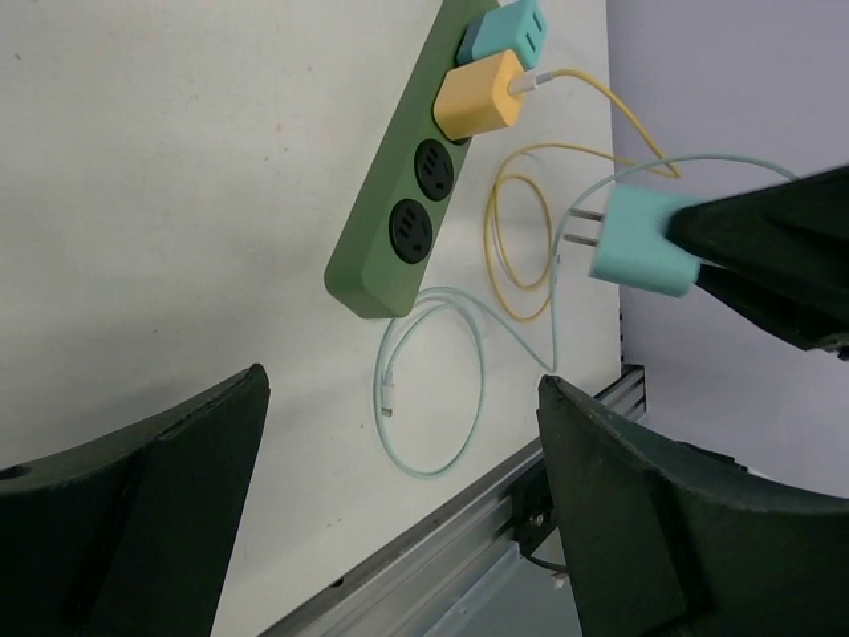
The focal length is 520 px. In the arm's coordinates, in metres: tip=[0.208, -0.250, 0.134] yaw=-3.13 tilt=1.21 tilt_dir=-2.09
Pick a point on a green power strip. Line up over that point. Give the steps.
Green power strip: at (381, 255)
Going straight down, the gripper lands at: (181, 369)
Error right in the image ≈ 0.092 m
Error up in the image ≈ 0.060 m
Image right, in the arm's axes = (cos(yaw), sin(yaw)) = (cos(-3.13), sin(-3.13)) = (-1.000, -0.012)
Image up, in the arm's axes = (-sin(yaw), cos(yaw)) = (0.012, -1.000)
Move = error right · image right + error up · image up = 0.092 · (-1.000, -0.012) + 0.060 · (0.012, -1.000) = (-0.091, -0.061) m
Target = tip + move = (0.208, -0.250) + (-0.091, -0.061) = (0.117, -0.311) m
Length of the move = √((-0.091)² + (-0.061)²) = 0.110 m
Lined up already (within 0.02 m)? 0.110 ≥ 0.02, so no
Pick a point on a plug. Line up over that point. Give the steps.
Plug: at (475, 102)
Going straight down, the gripper lands at: (181, 369)
Error right in the image ≈ 0.126 m
Error up in the image ≈ 0.148 m
Image right, in the arm's axes = (cos(yaw), sin(yaw)) = (cos(-3.13), sin(-3.13)) = (-1.000, -0.012)
Image up, in the arm's axes = (-sin(yaw), cos(yaw)) = (0.012, -1.000)
Move = error right · image right + error up · image up = 0.126 · (-1.000, -0.012) + 0.148 · (0.012, -1.000) = (-0.124, -0.150) m
Target = tip + move = (0.208, -0.250) + (-0.124, -0.150) = (0.084, -0.400) m
Length of the move = √((-0.124)² + (-0.150)²) = 0.195 m
Lined up already (within 0.02 m)? 0.195 ≥ 0.02, so no
